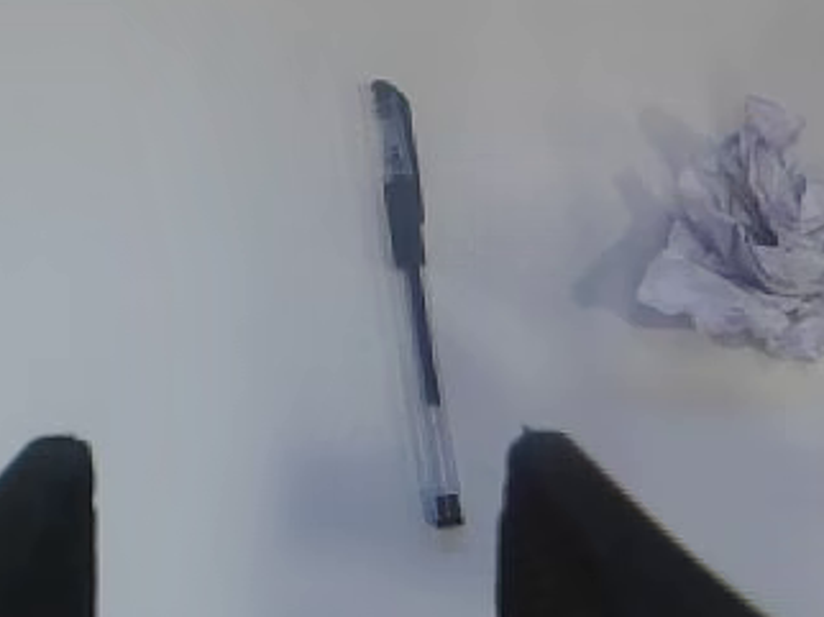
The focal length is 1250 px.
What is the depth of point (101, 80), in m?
0.43
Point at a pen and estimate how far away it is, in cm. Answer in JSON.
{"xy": [403, 170], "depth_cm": 42.1}
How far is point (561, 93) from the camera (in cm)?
45.5
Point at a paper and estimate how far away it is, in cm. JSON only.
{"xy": [804, 267], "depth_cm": 40.5}
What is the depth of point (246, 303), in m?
0.40
